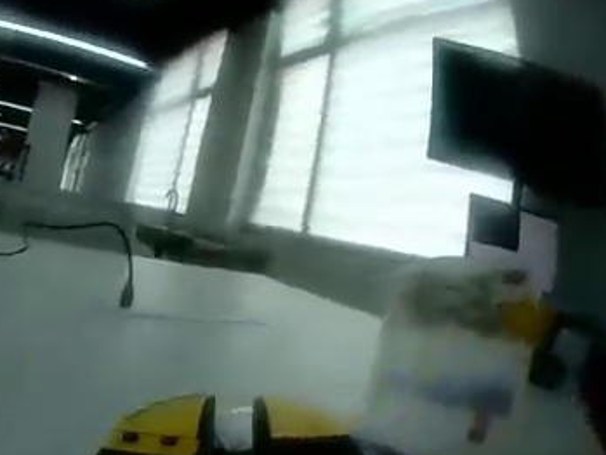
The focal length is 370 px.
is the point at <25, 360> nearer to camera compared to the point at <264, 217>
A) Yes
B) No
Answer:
A
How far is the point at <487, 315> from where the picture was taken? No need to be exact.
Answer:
0.3 m
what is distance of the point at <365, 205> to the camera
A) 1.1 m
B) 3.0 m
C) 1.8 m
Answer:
C
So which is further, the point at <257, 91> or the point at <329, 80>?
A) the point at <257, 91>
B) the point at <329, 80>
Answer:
A
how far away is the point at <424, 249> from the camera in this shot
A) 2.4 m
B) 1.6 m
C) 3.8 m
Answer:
B
